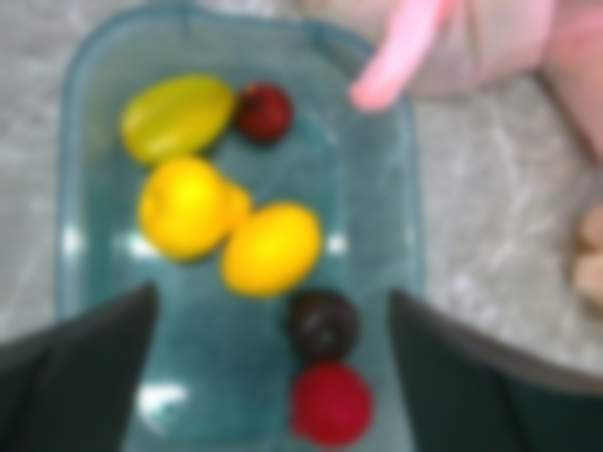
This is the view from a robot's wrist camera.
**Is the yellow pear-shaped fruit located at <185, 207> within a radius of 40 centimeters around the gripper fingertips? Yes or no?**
yes

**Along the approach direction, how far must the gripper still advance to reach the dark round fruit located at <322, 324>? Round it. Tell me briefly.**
Looks like 7 centimeters.

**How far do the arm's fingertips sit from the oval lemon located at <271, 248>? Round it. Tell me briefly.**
I estimate 15 centimeters.

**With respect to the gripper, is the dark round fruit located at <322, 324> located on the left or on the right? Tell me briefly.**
Right for the dark round fruit located at <322, 324>.

